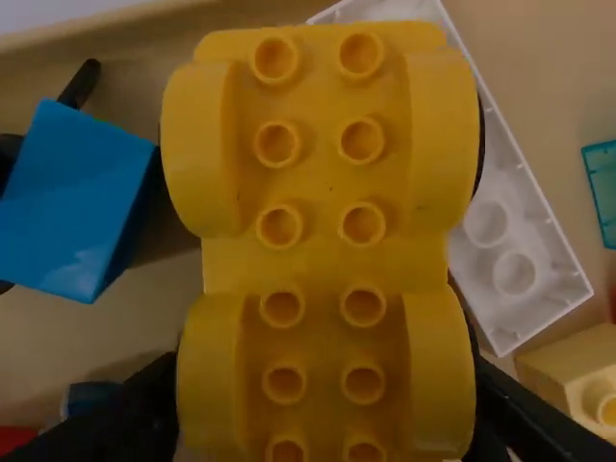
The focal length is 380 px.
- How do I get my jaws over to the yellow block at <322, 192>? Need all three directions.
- right by 1 mm, up by 49 mm, back by 2 mm
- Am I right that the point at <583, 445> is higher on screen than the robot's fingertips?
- no
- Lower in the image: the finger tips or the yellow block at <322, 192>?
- the finger tips
